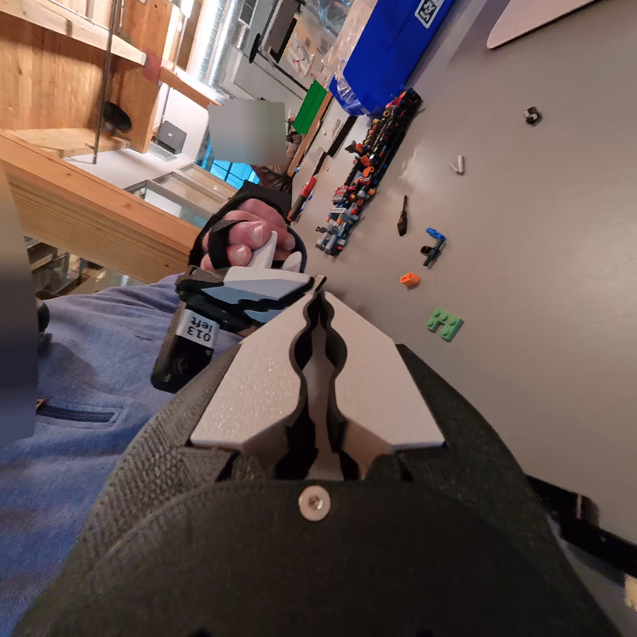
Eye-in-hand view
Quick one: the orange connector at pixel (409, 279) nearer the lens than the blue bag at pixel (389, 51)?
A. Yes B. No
A
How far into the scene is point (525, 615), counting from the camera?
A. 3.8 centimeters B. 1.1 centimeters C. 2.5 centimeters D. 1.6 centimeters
A
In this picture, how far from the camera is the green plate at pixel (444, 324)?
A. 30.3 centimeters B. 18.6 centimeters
B
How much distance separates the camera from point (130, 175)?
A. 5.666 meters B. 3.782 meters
B
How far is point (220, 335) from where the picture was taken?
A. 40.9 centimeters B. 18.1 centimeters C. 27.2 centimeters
A
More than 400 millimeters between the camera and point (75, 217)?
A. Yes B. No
A
